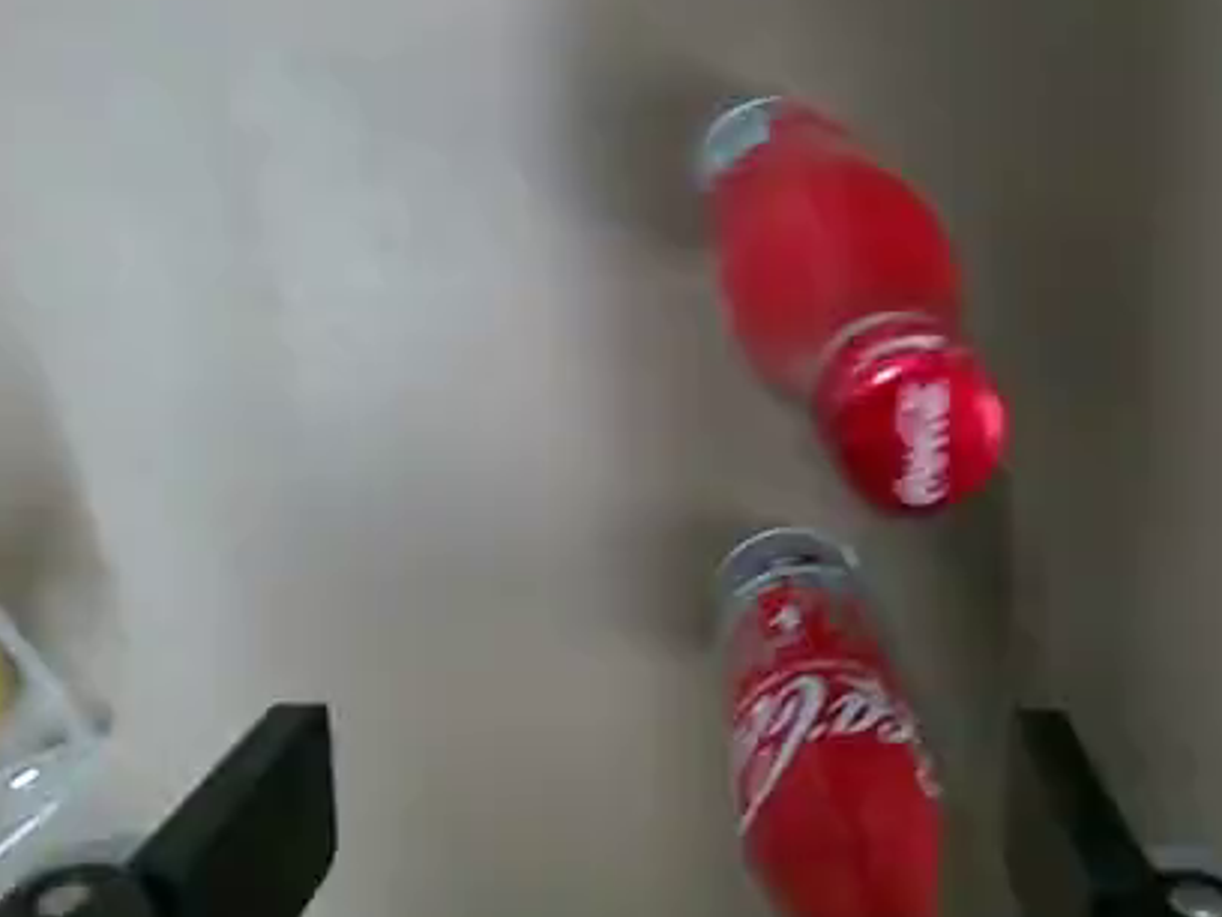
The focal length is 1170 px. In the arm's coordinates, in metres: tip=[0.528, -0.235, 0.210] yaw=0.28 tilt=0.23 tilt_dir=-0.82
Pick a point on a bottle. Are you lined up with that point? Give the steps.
Bottle: pixel (837, 798)
Going straight down, the gripper lands at: (650, 293)
Error right in the image ≈ 0.040 m
Error up in the image ≈ -0.095 m
Image right, in the arm's axes = (cos(yaw), sin(yaw)) = (cos(0.28), sin(0.28)) = (0.961, 0.276)
Image up, in the arm's axes = (-sin(yaw), cos(yaw)) = (-0.276, 0.961)
Move = error right × image right + error up × image up = 0.040 × (0.961, 0.276) + (-0.095) × (-0.276, 0.961) = (0.065, -0.080) m
Target = tip + move = (0.528, -0.235) + (0.065, -0.080) = (0.593, -0.315) m
Length of the move = √(0.065² + (-0.080)²) = 0.103 m
Lined up (within 0.02 m)? 0.103 ≥ 0.02, so no
